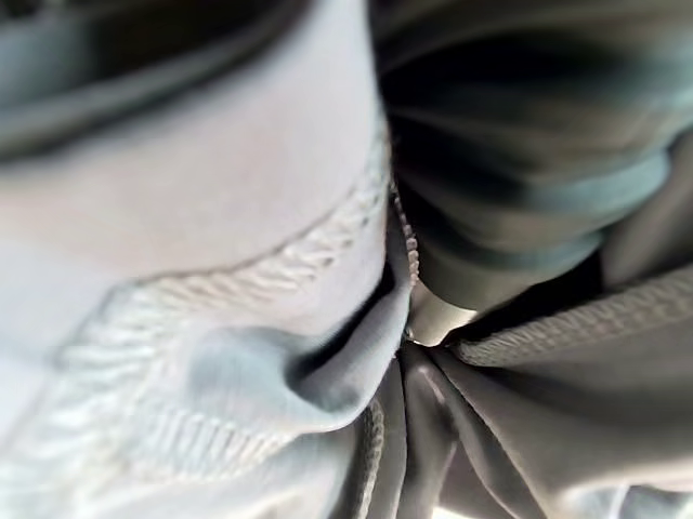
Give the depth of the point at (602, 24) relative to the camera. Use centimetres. roughly 4.3 cm
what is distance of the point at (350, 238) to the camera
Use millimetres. roughly 65 mm
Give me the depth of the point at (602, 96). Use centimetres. roughly 4.8 cm
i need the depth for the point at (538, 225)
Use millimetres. roughly 65 mm
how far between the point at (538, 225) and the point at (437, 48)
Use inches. roughly 1.4 in
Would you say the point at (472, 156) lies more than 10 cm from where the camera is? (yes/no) no
